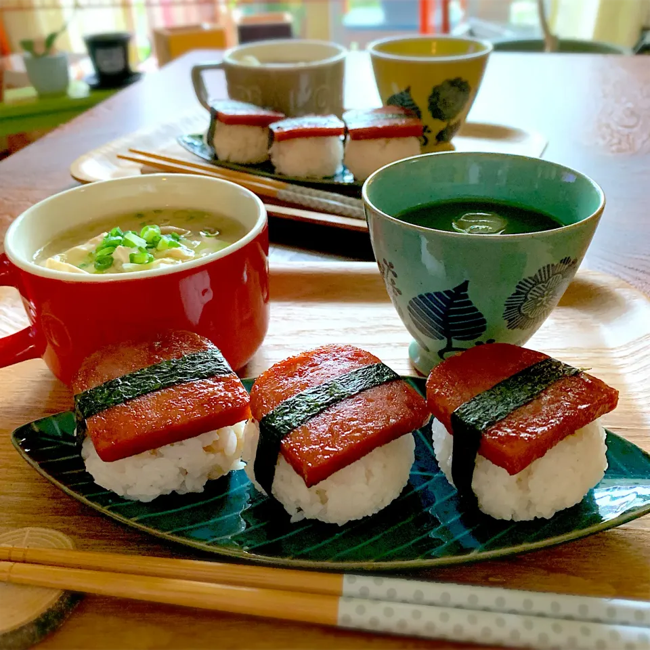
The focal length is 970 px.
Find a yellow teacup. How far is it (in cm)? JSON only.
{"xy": [431, 80], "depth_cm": 66.1}
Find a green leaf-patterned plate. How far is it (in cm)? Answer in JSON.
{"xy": [269, 171], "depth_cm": 65.2}
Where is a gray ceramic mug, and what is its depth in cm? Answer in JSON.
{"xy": [281, 76], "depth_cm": 68.3}
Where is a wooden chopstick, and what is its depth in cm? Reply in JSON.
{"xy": [263, 188], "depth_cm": 62.0}
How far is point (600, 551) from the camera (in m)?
0.407
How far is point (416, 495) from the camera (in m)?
0.421
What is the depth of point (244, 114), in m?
0.653
